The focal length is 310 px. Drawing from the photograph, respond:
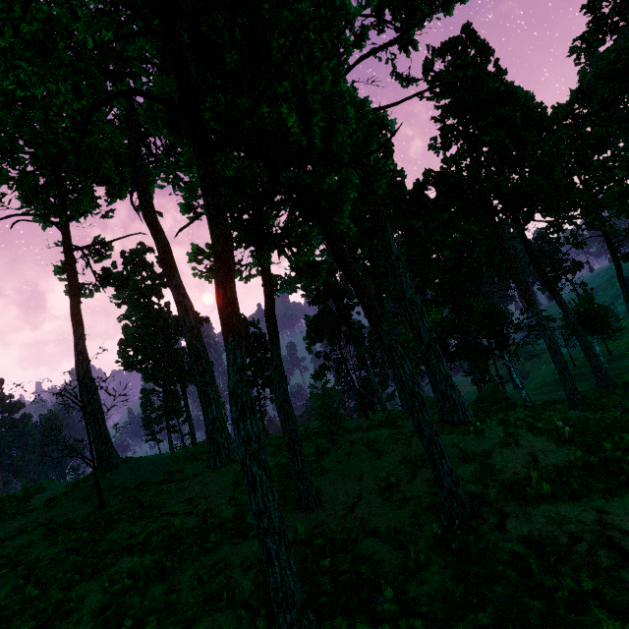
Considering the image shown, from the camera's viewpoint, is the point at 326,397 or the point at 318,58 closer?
the point at 318,58

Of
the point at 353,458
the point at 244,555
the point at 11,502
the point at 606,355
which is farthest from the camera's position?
the point at 606,355

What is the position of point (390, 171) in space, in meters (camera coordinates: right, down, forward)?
(7.67, -14.39, 31.66)

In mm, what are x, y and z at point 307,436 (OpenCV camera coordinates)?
(-449, 7447, 19141)

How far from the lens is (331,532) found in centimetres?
883

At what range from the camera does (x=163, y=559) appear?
860cm

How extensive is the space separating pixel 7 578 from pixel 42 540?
145cm

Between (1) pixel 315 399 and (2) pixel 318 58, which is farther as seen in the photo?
(1) pixel 315 399

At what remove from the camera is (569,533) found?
677cm

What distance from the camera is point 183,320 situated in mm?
16969

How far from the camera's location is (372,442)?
15.2 meters

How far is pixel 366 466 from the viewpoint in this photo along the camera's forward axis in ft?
44.4

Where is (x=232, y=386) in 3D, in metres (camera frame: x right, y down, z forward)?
(-1.70, 1.49, 6.50)

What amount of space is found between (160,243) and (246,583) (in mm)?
16096

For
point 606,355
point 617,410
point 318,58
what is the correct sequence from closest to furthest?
1. point 318,58
2. point 617,410
3. point 606,355

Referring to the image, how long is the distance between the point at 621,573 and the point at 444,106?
35.7 metres

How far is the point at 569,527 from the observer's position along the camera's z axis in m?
6.94

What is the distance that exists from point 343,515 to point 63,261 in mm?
21994

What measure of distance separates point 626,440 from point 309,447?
42.5 feet

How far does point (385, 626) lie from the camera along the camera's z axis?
19.8ft

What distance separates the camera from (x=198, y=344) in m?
16.8

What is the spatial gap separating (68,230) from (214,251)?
18.3m

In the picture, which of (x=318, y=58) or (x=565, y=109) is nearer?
(x=318, y=58)
